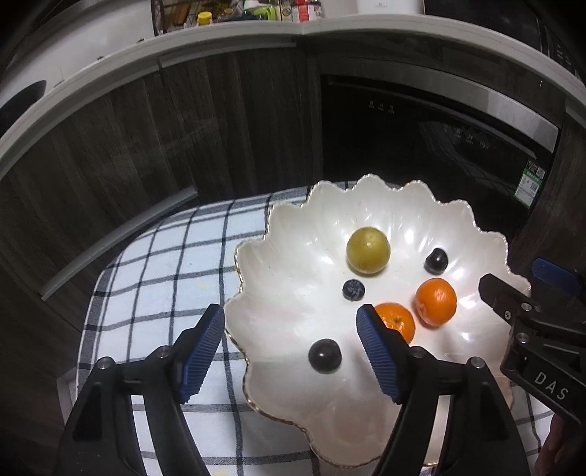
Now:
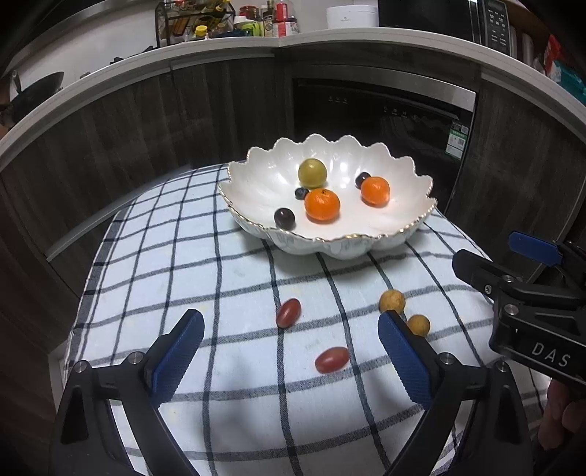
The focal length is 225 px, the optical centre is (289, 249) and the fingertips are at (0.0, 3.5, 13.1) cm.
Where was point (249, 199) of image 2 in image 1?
[275, 308]
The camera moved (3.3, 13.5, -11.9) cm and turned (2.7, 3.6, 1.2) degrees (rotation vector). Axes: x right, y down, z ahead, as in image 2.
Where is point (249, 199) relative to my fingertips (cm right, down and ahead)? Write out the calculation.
Same point in image 1: (275, 308)
Lens distortion: small
Corrected for the turn = (275, 308) rotated by (-2.7, -3.6, -1.2) degrees = (262, 320)
Shift in y = 320 - 199 = 121 px
Pixels from centre = 320 - 249 = 71 px
Depth = (focal length × move down - pixels from centre × move ahead) / shift = (225 × 13.5 - 71 × (-11.9)) / 121 = (3037.5 - (-844.9)) / 121 = 3882.4 / 121 = 32.1 cm
Right of the camera ≈ -5.8 cm
Down from the camera ≈ -7.3 cm
From the fingertips = (right, down, depth) - fingertips = (-5.8, -7.3, 32.1) - (0.0, 3.5, 13.1) = (-5.8, -10.8, 19.0) cm
Between the fingers? no
